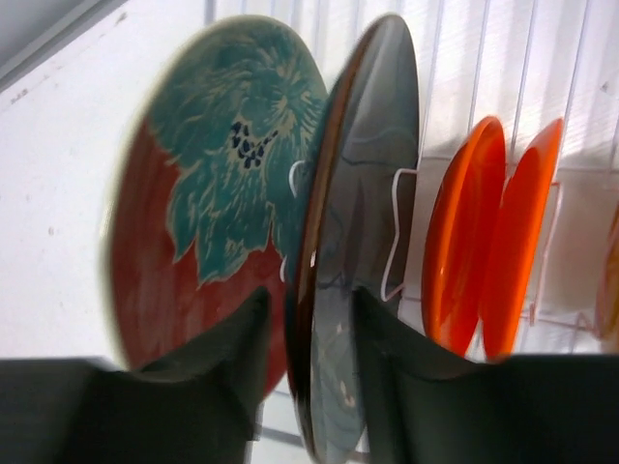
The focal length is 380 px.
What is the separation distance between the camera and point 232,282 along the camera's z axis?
0.202 meters

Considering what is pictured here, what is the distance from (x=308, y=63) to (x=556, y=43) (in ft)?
0.592

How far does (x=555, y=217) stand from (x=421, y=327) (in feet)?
0.433

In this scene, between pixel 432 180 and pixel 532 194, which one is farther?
pixel 432 180

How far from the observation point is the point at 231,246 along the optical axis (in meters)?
0.200

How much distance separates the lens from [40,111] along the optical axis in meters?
0.397

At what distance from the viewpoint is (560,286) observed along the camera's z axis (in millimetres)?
284

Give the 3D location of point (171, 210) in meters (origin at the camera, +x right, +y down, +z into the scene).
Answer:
(-0.057, -0.010, 0.151)

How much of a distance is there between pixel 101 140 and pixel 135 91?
64 millimetres

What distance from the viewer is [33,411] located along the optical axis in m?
0.032

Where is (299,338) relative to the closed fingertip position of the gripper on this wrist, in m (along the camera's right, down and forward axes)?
(-0.002, 0.008, -0.035)

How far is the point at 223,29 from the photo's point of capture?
0.157 meters

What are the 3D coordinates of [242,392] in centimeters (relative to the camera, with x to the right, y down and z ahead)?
(-1.6, 3.6, 8.6)

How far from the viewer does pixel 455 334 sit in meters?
0.188

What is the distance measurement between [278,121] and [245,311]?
0.145 m

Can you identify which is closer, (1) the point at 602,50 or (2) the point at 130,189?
(2) the point at 130,189

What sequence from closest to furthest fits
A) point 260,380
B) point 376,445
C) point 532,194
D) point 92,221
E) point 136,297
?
1. point 376,445
2. point 260,380
3. point 136,297
4. point 532,194
5. point 92,221

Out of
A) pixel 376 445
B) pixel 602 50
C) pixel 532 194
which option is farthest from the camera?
pixel 602 50

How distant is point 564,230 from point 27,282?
54.0 cm

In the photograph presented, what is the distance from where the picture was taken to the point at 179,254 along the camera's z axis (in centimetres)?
15.9

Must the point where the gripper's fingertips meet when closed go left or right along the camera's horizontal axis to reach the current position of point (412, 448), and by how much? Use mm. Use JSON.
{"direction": "right", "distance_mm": 18}

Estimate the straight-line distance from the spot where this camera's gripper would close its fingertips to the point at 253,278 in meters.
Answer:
0.080

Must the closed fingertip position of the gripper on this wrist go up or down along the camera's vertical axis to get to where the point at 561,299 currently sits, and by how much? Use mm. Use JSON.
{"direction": "down", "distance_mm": 26}

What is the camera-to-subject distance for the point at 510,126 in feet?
0.919

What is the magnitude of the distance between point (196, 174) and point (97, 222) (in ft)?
0.945

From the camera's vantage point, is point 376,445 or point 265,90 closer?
point 376,445

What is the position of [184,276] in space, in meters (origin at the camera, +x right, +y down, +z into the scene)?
(-0.056, 0.018, 0.163)
